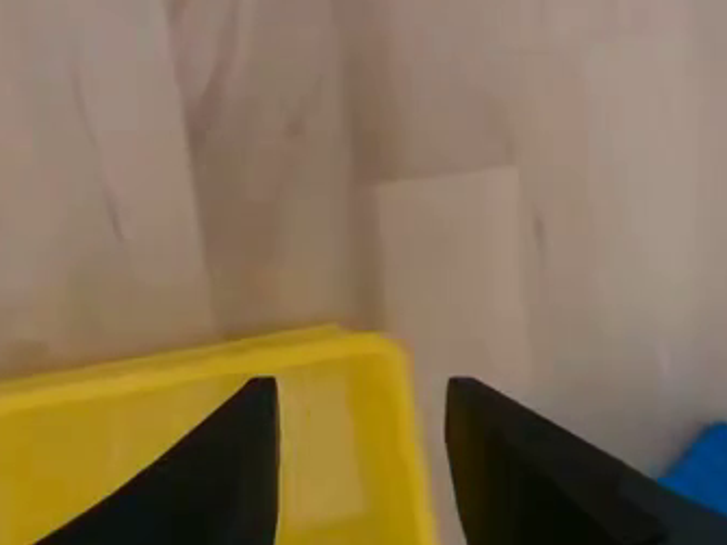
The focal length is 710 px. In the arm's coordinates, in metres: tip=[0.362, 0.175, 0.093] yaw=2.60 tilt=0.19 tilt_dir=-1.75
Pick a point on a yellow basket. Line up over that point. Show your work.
Yellow basket: at (118, 454)
Spot straight below the gripper: (364, 284)
Error right in the picture ≈ -0.075 m
Error up in the picture ≈ -0.056 m
Picture right, in the arm's axes = (cos(yaw), sin(yaw)) = (cos(2.60), sin(2.60)) = (-0.857, 0.516)
Picture up, in the arm's axes = (-sin(yaw), cos(yaw)) = (-0.516, -0.857)
Move = error right × picture right + error up × picture up = -0.075 × (-0.857, 0.516) + (-0.056) × (-0.516, -0.857) = (0.093, 0.009) m
New position = tip + move = (0.362, 0.175) + (0.093, 0.009) = (0.455, 0.184) m
Distance to move = √(0.093² + 0.009²) = 0.093 m
Already lined up (within 0.02 m)? 0.093 ≥ 0.02, so no
